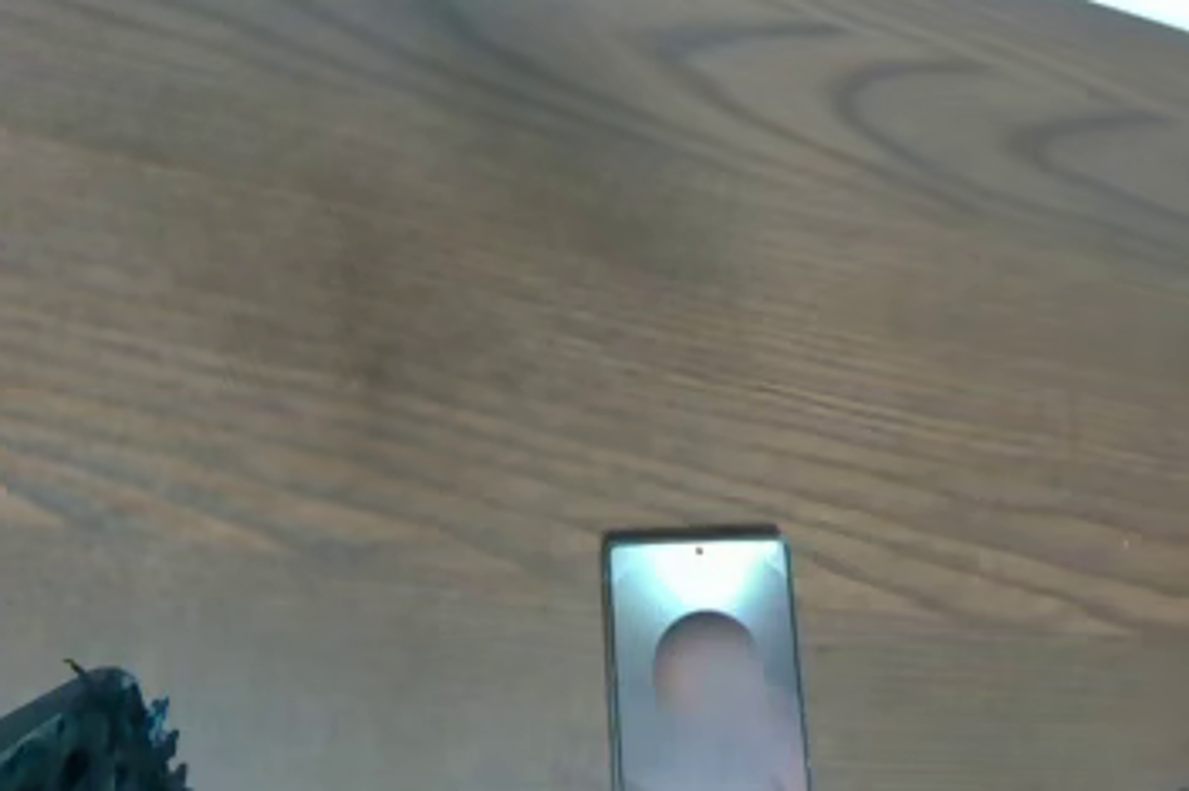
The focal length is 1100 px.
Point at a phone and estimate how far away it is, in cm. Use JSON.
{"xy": [711, 769], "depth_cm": 42.0}
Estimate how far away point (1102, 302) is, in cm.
55.5
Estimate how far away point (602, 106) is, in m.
0.491
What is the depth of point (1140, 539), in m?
0.518
